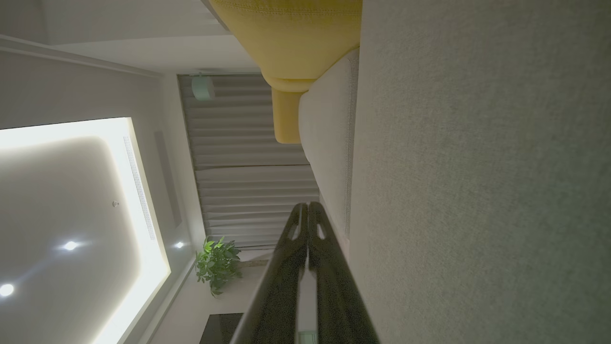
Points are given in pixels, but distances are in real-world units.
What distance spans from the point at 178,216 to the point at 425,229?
14.255 ft

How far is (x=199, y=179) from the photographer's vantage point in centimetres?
405.2

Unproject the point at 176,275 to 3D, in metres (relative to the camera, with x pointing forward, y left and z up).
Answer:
(3.792, 2.096, -1.378)

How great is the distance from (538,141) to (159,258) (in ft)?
12.724

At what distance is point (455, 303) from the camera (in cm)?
16.7

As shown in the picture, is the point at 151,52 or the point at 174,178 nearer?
the point at 151,52

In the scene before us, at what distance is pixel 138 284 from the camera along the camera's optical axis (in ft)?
9.141

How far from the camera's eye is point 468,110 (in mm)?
146

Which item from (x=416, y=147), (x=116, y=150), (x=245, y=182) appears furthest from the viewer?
(x=245, y=182)

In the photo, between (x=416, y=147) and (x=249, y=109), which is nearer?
(x=416, y=147)

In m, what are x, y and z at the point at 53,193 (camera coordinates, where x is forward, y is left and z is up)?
(1.797, 2.021, -0.017)

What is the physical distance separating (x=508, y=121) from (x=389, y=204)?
0.146 m

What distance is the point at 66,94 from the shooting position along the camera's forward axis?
2.008 m

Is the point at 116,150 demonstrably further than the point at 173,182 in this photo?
No

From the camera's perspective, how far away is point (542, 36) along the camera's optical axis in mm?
100

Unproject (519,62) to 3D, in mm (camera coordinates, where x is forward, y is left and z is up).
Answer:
(112, -107, 64)

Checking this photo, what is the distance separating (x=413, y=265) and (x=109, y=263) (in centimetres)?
312.2

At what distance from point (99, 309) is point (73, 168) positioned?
1.356 m

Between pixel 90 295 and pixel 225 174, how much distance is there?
240.5 cm

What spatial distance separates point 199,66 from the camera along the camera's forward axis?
2.783 metres

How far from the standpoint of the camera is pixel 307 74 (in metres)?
1.276

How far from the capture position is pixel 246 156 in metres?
3.956

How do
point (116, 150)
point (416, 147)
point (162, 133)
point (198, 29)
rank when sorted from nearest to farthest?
point (416, 147)
point (198, 29)
point (116, 150)
point (162, 133)
